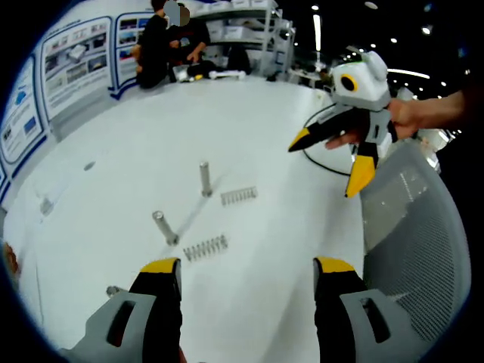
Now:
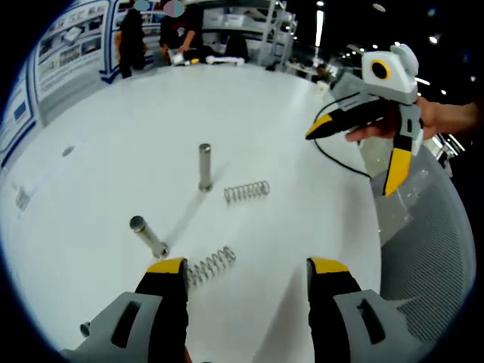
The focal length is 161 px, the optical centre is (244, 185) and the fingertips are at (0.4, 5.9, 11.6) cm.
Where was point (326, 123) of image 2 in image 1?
[304, 137]
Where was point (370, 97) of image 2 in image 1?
[344, 108]
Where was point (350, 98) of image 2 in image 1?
[328, 110]
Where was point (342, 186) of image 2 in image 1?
[328, 189]
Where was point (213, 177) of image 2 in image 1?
[213, 185]
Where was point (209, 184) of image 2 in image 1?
[210, 191]
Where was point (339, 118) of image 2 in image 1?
[316, 131]
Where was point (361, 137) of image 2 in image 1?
[338, 144]
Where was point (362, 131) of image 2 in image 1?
[339, 140]
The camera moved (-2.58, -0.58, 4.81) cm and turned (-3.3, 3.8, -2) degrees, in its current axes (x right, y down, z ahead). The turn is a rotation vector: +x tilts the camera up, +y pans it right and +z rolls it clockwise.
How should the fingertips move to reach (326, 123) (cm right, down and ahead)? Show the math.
Match in image 1: (304, 137)
Lens distortion: too large to triangulate
Depth by eye: about 18.3 cm
Right of the camera: about 10.9 cm
Down from the camera: about -8.2 cm
From the fingertips = (right, down, depth) - fingertips = (10.9, -8.2, 18.3) - (0.4, 5.9, 11.6) = (10.5, -14.1, 6.7) cm
Would closing now pinch that exact spot? no
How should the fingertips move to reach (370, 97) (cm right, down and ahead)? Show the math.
Match in image 1: (344, 108)
Lens distortion: too large to triangulate
Depth by eye: about 14.4 cm
Right of the camera: about 17.1 cm
Down from the camera: about -11.9 cm
From the fingertips = (right, down, depth) - fingertips = (17.1, -11.9, 14.4) - (0.4, 5.9, 11.6) = (16.7, -17.8, 2.8) cm
Would closing now pinch that exact spot? no
